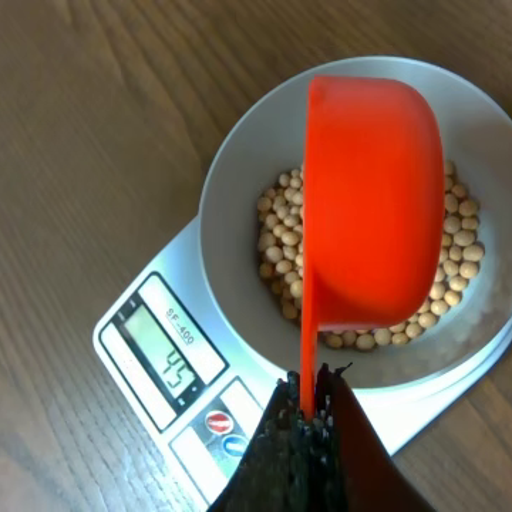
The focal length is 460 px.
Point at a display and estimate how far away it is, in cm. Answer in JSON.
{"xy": [171, 369], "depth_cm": 24.1}
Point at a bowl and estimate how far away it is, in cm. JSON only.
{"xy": [484, 144], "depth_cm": 16.6}
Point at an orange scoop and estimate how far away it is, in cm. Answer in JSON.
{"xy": [374, 194], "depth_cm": 8.2}
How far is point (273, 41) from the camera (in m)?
0.279
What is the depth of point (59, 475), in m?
0.269
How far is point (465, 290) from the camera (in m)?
0.185
